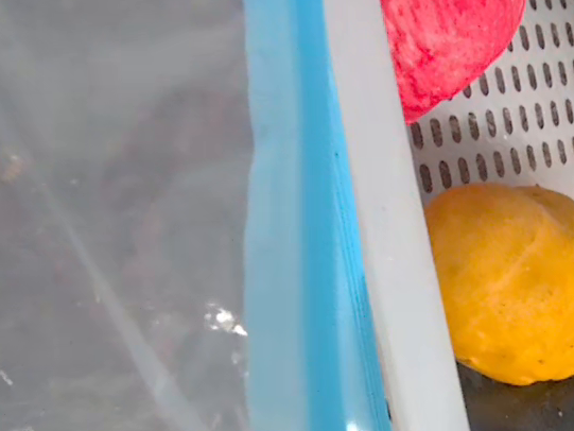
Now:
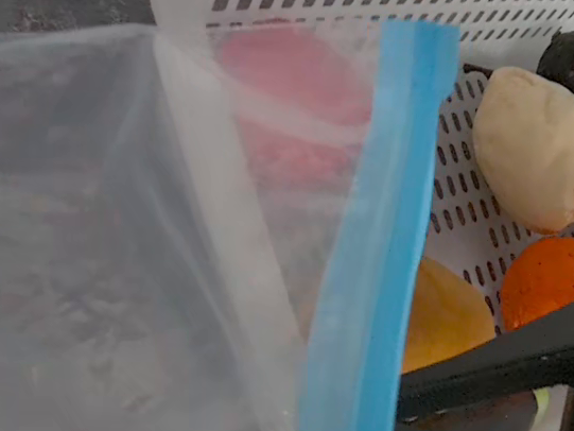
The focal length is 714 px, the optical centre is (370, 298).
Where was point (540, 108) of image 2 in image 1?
out of view
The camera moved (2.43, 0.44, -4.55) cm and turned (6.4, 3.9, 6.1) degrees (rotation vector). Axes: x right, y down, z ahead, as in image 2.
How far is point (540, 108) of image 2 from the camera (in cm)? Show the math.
Match in image 1: out of view, so can't triangulate
Depth: about 35.6 cm
